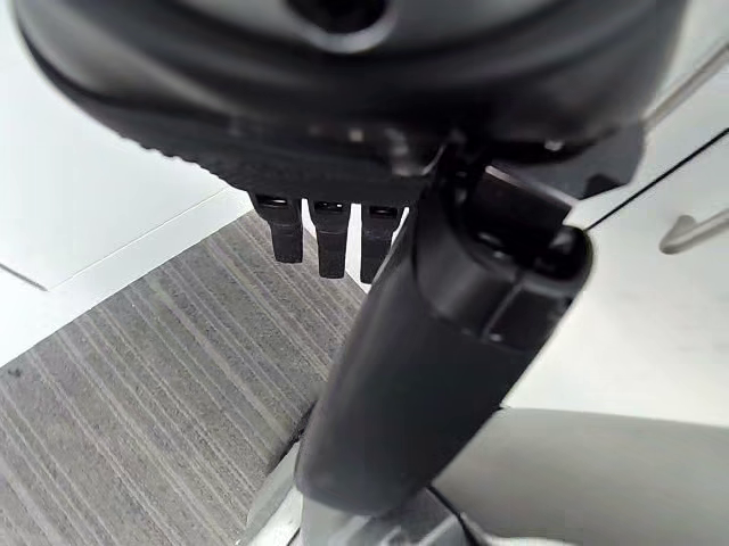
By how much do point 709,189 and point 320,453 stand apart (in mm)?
220

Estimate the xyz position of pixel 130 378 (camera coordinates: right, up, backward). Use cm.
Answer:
(-42.1, -15.4, -58.7)

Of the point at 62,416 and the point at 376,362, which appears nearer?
the point at 376,362

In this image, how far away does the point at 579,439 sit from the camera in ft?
0.284

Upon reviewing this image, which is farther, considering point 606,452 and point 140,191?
point 140,191

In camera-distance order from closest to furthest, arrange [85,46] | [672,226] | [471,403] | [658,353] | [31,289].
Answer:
[85,46]
[471,403]
[672,226]
[658,353]
[31,289]

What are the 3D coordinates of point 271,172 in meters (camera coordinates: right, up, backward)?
(-0.020, 0.021, -0.065)

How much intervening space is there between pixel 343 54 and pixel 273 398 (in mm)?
652

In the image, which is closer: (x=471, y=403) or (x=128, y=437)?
(x=471, y=403)

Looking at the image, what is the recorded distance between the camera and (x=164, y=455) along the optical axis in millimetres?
562

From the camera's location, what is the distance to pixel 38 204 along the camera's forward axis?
16.65 inches

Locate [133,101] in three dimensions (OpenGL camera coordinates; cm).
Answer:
(-3.5, 2.6, -4.9)

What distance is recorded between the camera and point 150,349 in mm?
607

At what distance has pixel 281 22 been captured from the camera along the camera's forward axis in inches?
1.58

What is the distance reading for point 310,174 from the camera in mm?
65

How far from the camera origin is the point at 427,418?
6.8cm

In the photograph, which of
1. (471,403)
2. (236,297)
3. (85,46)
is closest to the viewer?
(85,46)

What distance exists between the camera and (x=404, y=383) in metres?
0.065

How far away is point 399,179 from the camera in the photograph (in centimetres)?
6.1

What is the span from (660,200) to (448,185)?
20.5 cm

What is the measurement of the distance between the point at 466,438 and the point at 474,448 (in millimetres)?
31

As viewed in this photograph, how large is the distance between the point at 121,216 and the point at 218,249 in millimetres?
183

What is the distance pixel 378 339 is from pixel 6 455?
0.779m
